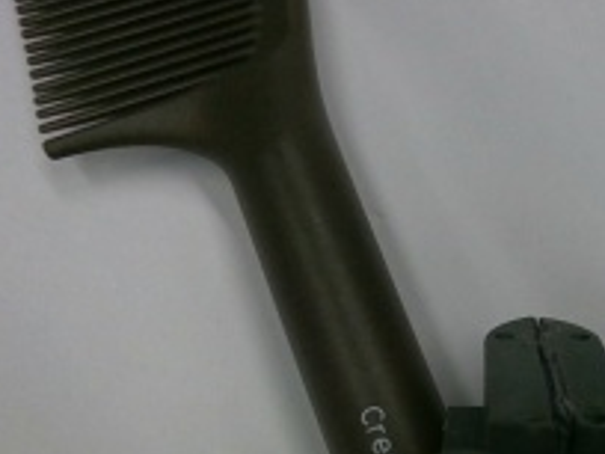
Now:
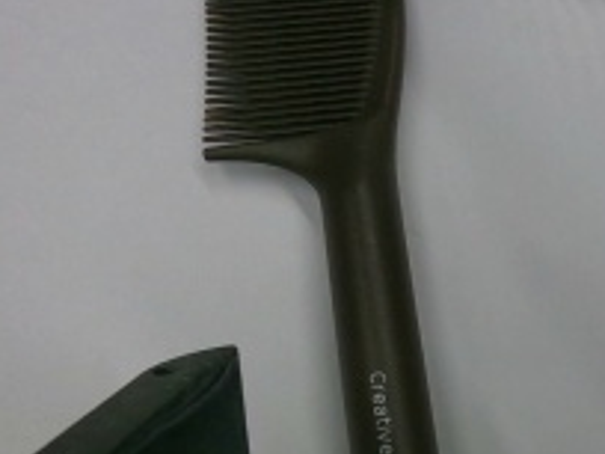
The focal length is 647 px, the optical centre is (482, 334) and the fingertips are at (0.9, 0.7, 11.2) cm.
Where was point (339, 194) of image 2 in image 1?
[255, 163]
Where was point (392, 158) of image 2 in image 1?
[320, 103]
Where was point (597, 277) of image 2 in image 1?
out of view
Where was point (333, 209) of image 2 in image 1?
[251, 187]
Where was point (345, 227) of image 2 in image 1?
[274, 206]
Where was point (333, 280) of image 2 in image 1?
[274, 288]
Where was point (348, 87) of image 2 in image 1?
[231, 15]
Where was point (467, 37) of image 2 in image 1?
out of view
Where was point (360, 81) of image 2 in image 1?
[247, 4]
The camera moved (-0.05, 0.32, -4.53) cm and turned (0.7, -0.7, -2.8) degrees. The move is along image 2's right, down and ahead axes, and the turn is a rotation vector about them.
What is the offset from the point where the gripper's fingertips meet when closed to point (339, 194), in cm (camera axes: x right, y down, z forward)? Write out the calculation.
Match in image 1: (255, 163)
Lens distortion: small
Corrected for the turn = (255, 163) rotated by (-0.7, 0.7, 2.8) degrees = (273, 162)
Disparity in x = 273 − 339 = -66 px
Pixels from centre = 273 − 482 = -209 px
Depth = (focal length × move right − pixels from centre × move ahead) ÷ disparity = (647 × (-0.05) − (-209) × (-4.53)) ÷ (-66) = (-32.35 − 946.77) ÷ (-66) = -979.12 ÷ (-66) = 14.8 cm
Right of the camera = (x − centre x) × depth ÷ focal length = (339 − 482) × 14.8 ÷ 647 = -3.3 cm
Down from the camera = (y − centre y) × depth ÷ focal length = (194 − 334) × 14.8 ÷ 647 = -3.2 cm
Offset = (right, down, depth) − fingertips = (-3.3, -3.2, 14.8) − (0.9, 0.7, 11.2) = (-4.2, -3.9, 3.6) cm
Would closing now pinch that exact spot? no
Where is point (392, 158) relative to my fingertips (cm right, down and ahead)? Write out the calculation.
Match in image 1: (320, 103)
Lens distortion: small
Corrected for the turn = (320, 103) rotated by (-0.7, 0.7, 2.8) degrees = (340, 105)
Disparity in y = 105 − 158 = -53 px
Pixels from centre = 105 − 334 = -229 px
Depth = (focal length × move down − pixels from centre × move ahead) ÷ disparity = (647 × 0.32 − (-229) × (-4.53)) ÷ (-53) = (207.04 − 1037.37) ÷ (-53) = -830.33 ÷ (-53) = 15.7 cm
Right of the camera = (x − centre x) × depth ÷ focal length = (392 − 482) × 15.7 ÷ 647 = -2.2 cm
Down from the camera = (y − centre y) × depth ÷ focal length = (158 − 334) × 15.7 ÷ 647 = -4.3 cm
Offset = (right, down, depth) − fingertips = (-2.2, -4.3, 15.7) − (0.9, 0.7, 11.2) = (-3.1, -5.0, 4.5) cm
Would closing now pinch that exact spot? no
